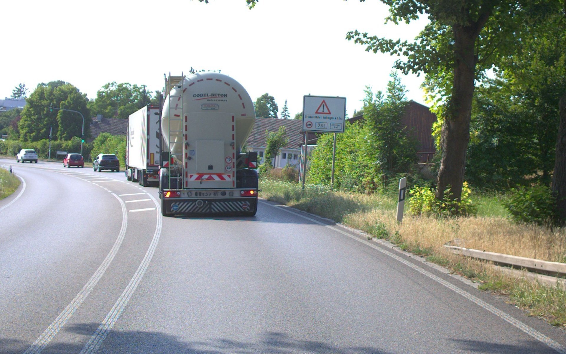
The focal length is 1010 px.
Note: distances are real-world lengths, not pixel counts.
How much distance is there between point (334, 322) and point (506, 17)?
41.6 ft

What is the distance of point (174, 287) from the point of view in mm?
11961

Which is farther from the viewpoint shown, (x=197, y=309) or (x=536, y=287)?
(x=536, y=287)

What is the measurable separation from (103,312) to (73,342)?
5.47 ft

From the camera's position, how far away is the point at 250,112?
26.2 metres

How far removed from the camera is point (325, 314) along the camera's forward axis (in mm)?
10008

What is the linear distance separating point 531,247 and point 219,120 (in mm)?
12992

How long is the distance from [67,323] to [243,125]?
16.9 meters

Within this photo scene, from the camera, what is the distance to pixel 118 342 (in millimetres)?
8343

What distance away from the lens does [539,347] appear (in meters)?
8.41

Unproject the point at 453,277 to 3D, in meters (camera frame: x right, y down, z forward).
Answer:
(2.27, 1.36, 13.30)

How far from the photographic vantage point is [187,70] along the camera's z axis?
26091mm

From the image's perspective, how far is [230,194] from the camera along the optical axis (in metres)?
25.9

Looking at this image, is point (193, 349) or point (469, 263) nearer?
point (193, 349)

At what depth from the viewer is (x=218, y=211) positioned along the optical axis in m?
25.8

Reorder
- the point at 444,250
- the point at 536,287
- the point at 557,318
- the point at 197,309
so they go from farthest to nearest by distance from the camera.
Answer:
the point at 444,250, the point at 536,287, the point at 197,309, the point at 557,318

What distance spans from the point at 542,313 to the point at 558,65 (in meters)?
22.8

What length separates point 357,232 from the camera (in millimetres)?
20789

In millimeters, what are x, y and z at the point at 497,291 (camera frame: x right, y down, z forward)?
(2504, 1358, 11687)

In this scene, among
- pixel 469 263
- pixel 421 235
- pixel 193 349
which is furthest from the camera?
pixel 421 235

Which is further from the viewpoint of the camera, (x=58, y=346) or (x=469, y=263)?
(x=469, y=263)

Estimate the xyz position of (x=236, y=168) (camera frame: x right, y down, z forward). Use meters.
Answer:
(-1.15, -0.13, 25.88)

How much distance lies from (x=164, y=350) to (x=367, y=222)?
13.8 m
